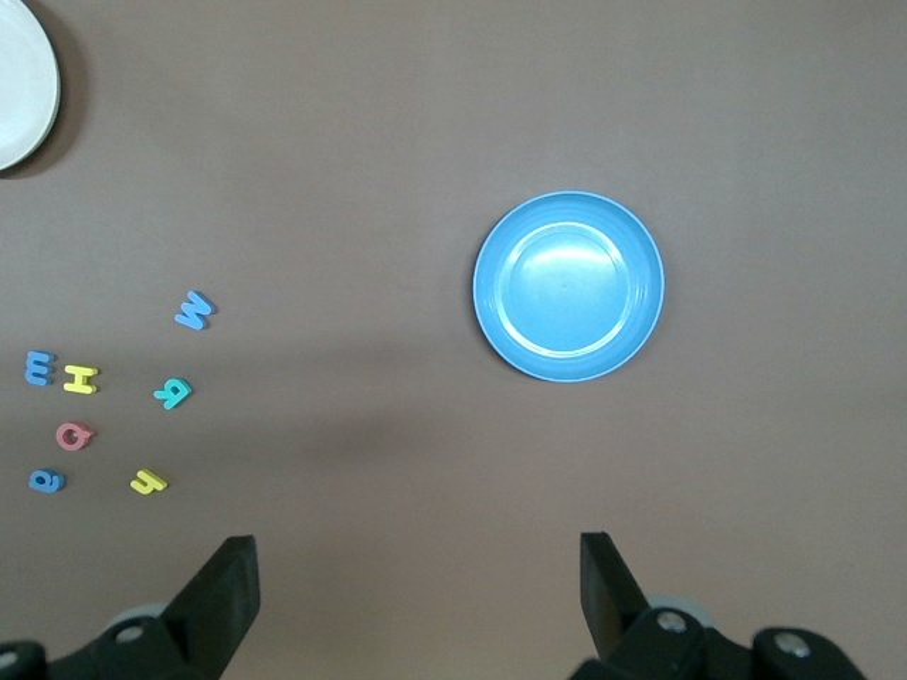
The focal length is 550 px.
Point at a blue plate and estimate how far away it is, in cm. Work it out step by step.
Pixel: (569, 284)
Edge pixels: (500, 354), (636, 218)
Span in the image = √((636 - 500)² + (354 - 218)²) = 192 px
Real span ≈ 19.8 cm
Distance from the camera = focal length · real span / span in the image = 550 · 19.8 / 192 = 56.7 cm
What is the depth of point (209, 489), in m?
0.63
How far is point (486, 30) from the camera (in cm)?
56.0
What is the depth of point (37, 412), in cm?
62.1
